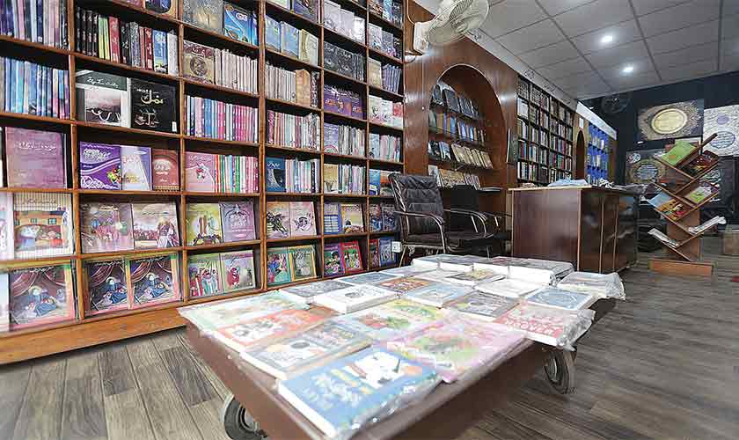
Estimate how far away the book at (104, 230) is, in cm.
176.3
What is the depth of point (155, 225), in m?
1.92
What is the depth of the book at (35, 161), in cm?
155.1
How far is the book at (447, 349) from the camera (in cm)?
70.7
